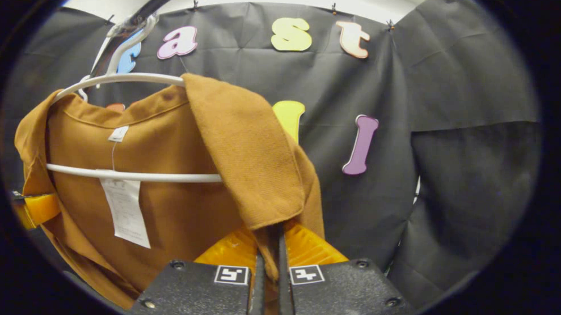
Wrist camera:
1. How far from the camera would you say the surface at (370, 52) is? In inches, please.
~28.6 inches.
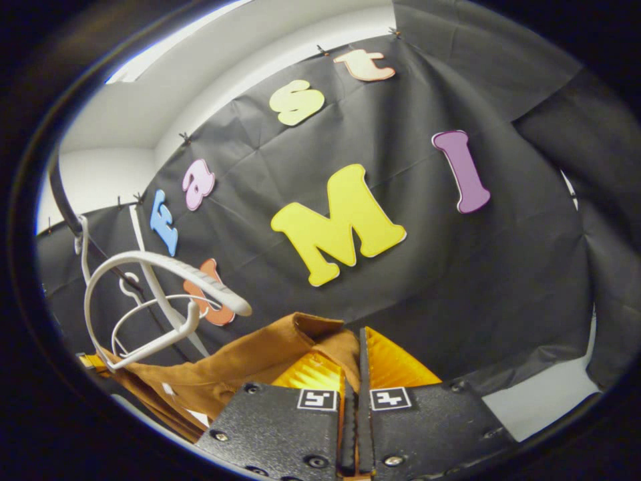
2. How far from the camera would you say the surface at (358, 192) is? In inches, please.
~23.6 inches.
